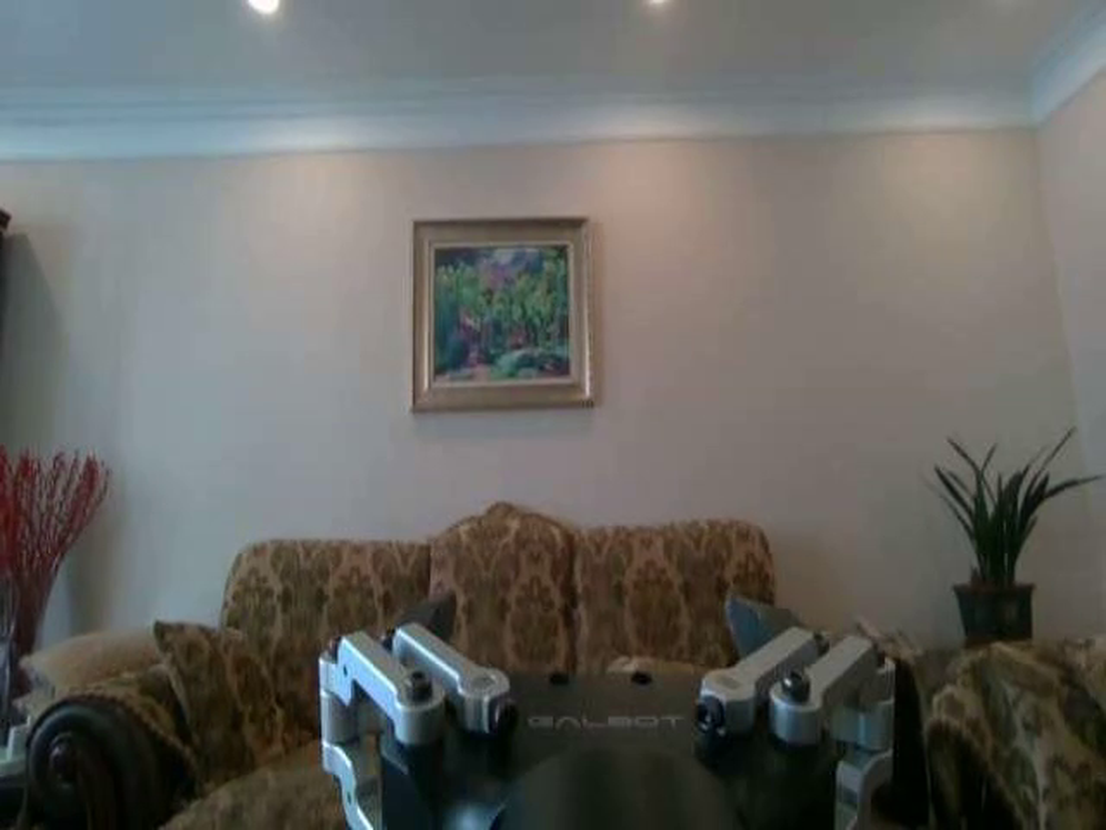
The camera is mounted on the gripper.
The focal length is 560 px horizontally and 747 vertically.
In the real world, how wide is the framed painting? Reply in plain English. Maybe 78 centimeters.
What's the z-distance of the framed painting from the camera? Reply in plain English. 247 centimeters.
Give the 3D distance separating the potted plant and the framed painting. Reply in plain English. Best guess: 208 centimeters.
